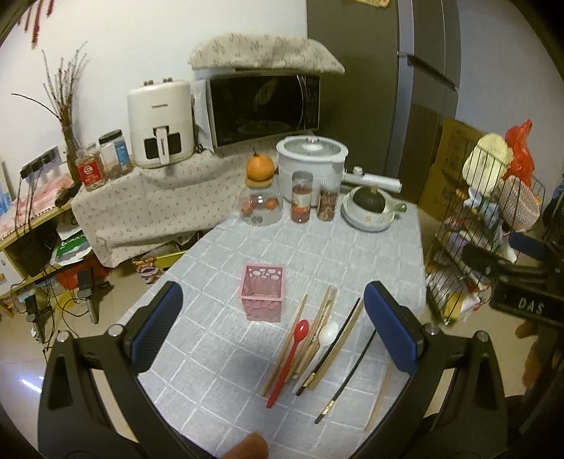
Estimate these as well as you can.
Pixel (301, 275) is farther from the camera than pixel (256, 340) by 125 mm.
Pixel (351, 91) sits 801 mm from the camera.
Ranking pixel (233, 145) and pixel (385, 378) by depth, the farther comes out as pixel (233, 145).
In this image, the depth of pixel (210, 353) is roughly 345 mm.
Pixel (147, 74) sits 624 mm from the camera.
